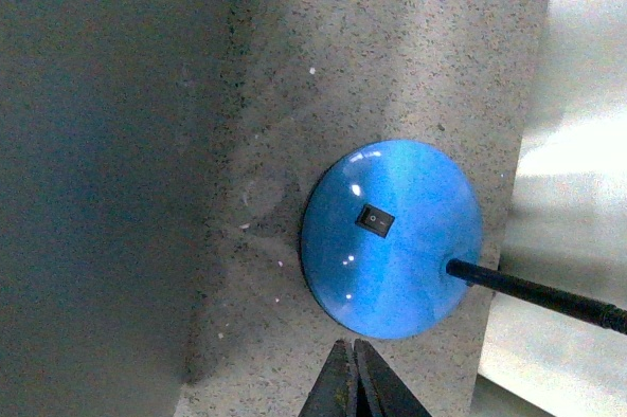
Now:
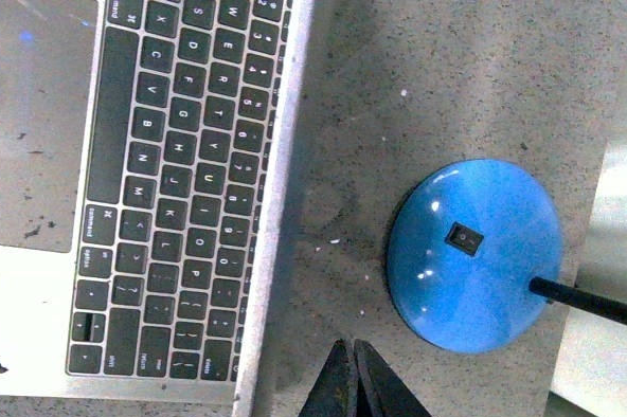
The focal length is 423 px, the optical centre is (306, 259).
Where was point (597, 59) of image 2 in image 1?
[511, 41]
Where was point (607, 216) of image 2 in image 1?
[526, 197]
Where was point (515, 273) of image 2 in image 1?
[432, 256]
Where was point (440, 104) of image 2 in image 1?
[351, 83]
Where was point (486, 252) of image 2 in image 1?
[401, 235]
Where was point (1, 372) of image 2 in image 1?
out of view
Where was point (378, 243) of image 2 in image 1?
[291, 228]
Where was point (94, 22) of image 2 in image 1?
out of view
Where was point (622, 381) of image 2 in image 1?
[539, 360]
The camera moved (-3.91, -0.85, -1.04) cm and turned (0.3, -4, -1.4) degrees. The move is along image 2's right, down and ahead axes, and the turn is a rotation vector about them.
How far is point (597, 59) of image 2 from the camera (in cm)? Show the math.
Match in image 1: (511, 41)
Lens distortion: small
With the camera's turn undone = (511, 41) rotated by (-0.3, 4, 1.4) degrees = (554, 41)
Disparity in x = 554 - 597 = -43 px
Pixels from centre = 554 - 306 = 248 px
Depth = (focal length · move right - pixels from centre · move ahead) / disparity = (423 · (-3.91) - 248 · (-1.04)) / (-43) = (-1653.93 - (-257.92)) / (-43) = -1396.01 / (-43) = 32.5 cm
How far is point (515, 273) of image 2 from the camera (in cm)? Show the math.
Match in image 1: (432, 256)
Lens distortion: small
With the camera's turn undone = (432, 256) rotated by (-0.3, 4, 1.4) degrees = (465, 262)
Disparity in x = 465 - 515 = -50 px
Pixels from centre = 465 - 306 = 159 px
Depth = (focal length · move right - pixels from centre · move ahead) / disparity = (423 · (-3.91) - 159 · (-1.04)) / (-50) = (-1653.93 - (-165.36)) / (-50) = -1488.57 / (-50) = 29.8 cm
